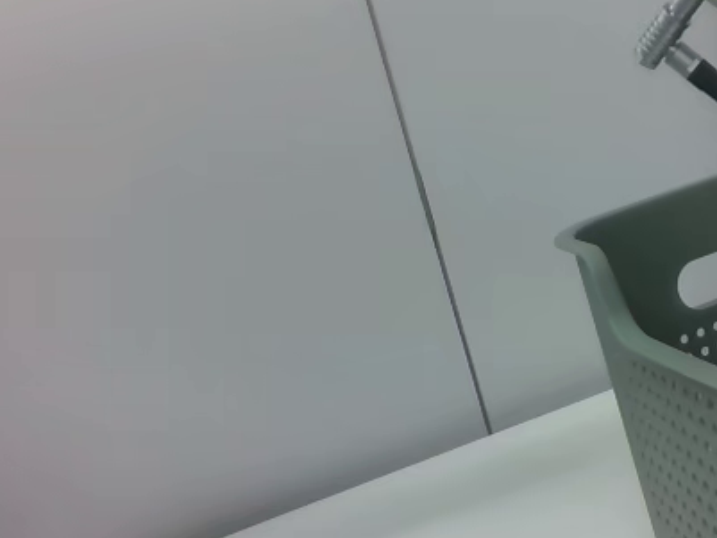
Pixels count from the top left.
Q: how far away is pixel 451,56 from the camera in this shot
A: 826 millimeters
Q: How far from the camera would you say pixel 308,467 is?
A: 845 millimeters
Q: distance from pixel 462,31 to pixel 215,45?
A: 184 millimeters
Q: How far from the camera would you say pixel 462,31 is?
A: 825 millimeters
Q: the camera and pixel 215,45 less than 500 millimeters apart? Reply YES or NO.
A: NO
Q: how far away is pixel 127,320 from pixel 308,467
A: 177 millimeters
